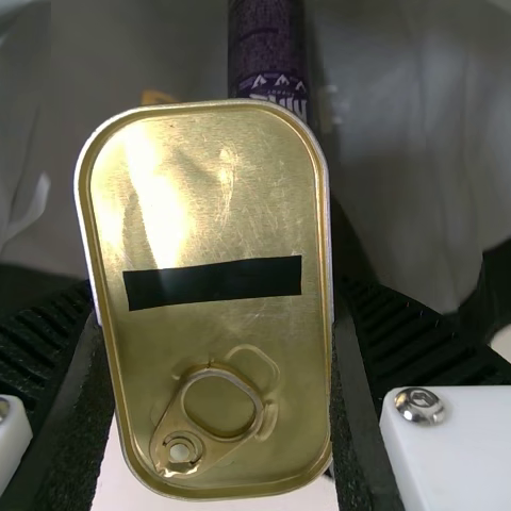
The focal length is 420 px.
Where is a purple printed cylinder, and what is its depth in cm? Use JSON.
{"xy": [267, 48], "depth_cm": 26.6}
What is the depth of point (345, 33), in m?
0.32
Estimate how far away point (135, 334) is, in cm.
9.7
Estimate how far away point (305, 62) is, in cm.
27.7
